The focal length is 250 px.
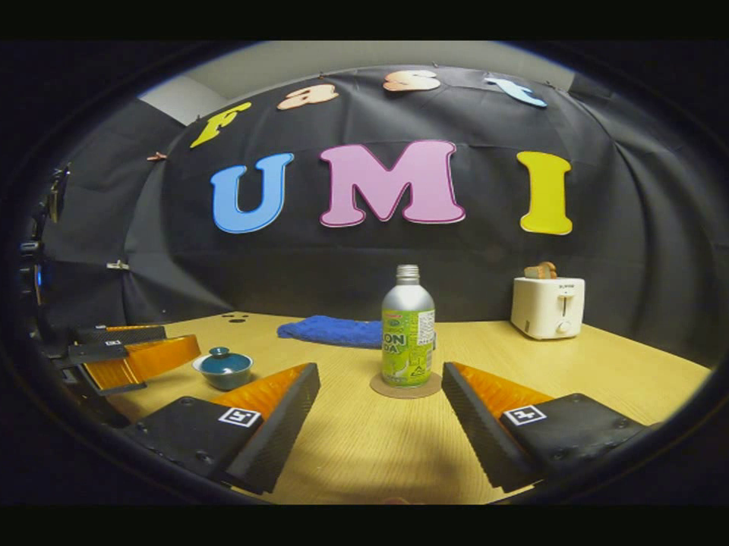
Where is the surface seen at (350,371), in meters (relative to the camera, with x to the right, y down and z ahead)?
(-0.024, 0.177, 0.354)

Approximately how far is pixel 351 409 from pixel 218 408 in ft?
0.694

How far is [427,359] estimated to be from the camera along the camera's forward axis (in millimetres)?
286

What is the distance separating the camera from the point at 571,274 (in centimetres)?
52.0

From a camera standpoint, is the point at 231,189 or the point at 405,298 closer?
the point at 405,298

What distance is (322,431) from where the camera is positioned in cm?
19.8

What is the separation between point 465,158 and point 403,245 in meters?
0.326

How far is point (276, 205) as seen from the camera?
2.137 ft

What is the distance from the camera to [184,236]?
711 mm

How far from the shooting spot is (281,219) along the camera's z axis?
2.175ft

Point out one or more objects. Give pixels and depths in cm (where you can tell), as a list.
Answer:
- water bottle [408, 329]
- coaster [407, 393]: 27.5 cm
- white toaster [547, 306]: 39.8 cm

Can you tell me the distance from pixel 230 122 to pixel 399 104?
629mm

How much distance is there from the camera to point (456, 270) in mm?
610

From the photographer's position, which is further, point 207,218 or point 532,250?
point 207,218

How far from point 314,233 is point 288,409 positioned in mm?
606

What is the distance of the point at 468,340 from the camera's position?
19.06 inches

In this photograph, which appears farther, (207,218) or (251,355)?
(207,218)

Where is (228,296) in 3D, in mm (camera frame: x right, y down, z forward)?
(-475, 88, 752)
